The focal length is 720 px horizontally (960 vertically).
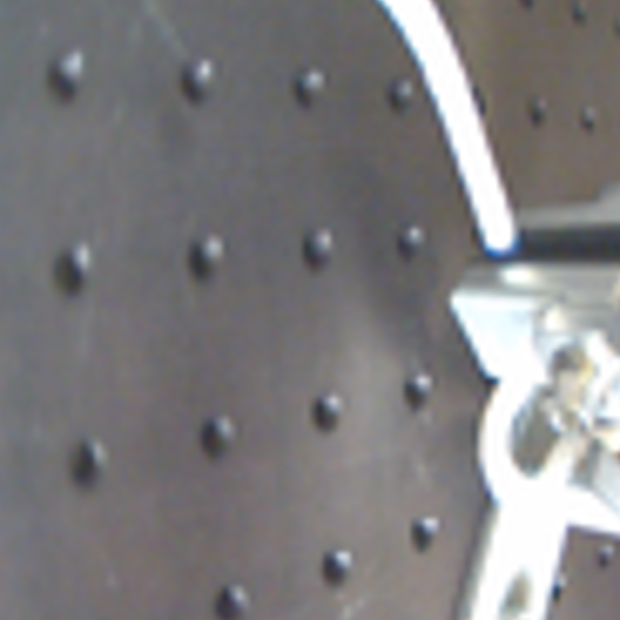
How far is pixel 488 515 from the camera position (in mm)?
168

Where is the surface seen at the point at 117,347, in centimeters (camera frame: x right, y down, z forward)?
(-3.3, 0.5, 11.9)

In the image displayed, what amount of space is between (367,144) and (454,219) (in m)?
0.028

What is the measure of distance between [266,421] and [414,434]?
0.038m

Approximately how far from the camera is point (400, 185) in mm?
154

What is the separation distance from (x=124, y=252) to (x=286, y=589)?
0.058 metres

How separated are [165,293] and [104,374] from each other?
15 millimetres

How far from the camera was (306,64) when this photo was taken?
0.140 metres

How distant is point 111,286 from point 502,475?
0.099m

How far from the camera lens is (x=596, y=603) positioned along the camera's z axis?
0.646ft

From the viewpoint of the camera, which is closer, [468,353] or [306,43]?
[306,43]

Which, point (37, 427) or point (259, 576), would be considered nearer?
point (37, 427)

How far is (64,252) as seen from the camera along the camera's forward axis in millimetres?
114

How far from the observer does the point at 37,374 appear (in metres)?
0.111

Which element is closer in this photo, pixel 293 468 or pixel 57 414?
pixel 57 414

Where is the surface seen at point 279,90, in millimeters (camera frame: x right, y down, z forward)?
(-6, -32, 137)

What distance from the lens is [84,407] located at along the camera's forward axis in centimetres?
11.6

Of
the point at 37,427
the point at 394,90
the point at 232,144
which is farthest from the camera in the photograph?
the point at 394,90

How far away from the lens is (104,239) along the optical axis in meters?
0.118

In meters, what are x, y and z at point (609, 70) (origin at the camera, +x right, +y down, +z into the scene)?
(0.092, -0.055, 0.202)

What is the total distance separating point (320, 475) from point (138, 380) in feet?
0.134

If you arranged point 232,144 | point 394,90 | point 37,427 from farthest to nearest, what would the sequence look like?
1. point 394,90
2. point 232,144
3. point 37,427

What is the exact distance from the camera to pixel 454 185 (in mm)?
163
